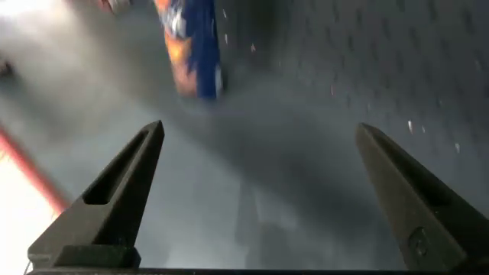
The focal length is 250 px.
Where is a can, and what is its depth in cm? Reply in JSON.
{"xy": [187, 15], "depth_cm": 24.2}
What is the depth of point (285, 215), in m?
0.26
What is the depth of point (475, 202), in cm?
26.0
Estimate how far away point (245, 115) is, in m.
0.34
